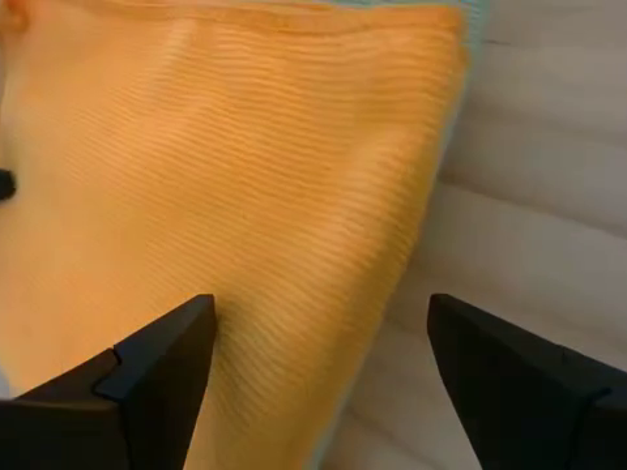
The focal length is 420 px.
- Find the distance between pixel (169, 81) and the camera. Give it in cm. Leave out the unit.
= 13.5
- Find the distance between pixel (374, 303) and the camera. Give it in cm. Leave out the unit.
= 10.0
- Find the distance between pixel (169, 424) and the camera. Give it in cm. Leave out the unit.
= 7.4
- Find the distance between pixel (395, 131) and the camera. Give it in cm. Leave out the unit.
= 9.5
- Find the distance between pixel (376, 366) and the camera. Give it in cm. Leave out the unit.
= 16.3
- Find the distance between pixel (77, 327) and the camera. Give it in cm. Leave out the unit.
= 14.4
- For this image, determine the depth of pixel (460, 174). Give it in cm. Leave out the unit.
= 15.8
